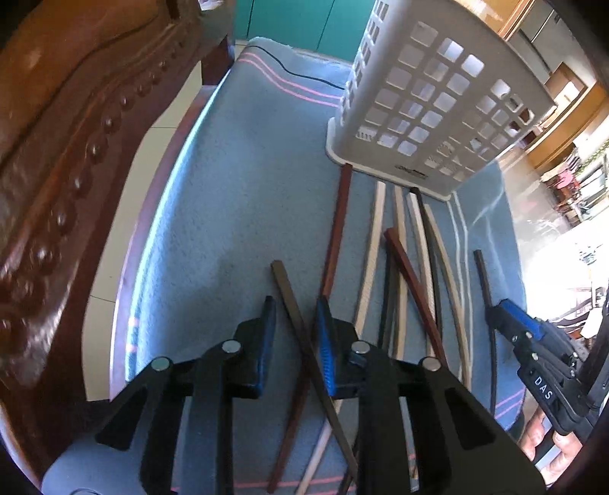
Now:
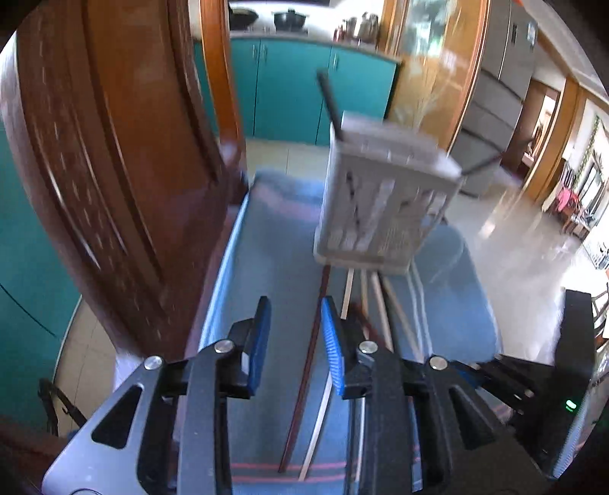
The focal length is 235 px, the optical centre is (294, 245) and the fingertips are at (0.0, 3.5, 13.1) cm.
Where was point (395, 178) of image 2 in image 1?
[484, 59]
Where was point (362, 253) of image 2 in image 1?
[404, 158]
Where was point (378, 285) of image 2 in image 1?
[417, 209]
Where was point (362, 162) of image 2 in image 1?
[449, 10]
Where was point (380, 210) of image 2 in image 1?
[451, 98]
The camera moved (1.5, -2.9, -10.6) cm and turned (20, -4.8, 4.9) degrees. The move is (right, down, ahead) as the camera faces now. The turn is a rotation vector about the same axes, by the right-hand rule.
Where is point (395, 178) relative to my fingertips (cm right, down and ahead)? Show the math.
Match in image 1: (484, 59)
Lens distortion: too large to triangulate
Depth by eye ≈ 19.7 cm
Right of the camera ≈ 9.4 cm
Down from the camera ≈ -6.3 cm
Offset = (right, down, depth) - fingertips = (9.4, -6.3, 19.7) - (0.0, 3.5, 13.1) = (9.4, -9.8, 6.6) cm
Is that point where the fingertips would close? no
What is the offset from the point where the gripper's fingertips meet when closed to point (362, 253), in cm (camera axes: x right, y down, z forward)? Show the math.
Match in image 1: (404, 158)
Lens distortion: too large to triangulate
Depth by eye ≈ 28.1 cm
Right of the camera ≈ 8.3 cm
Down from the camera ≈ 0.9 cm
Offset = (right, down, depth) - fingertips = (8.3, 0.9, 28.1) - (0.0, 3.5, 13.1) = (8.3, -2.6, 15.0) cm
Is that point where the fingertips would close? no
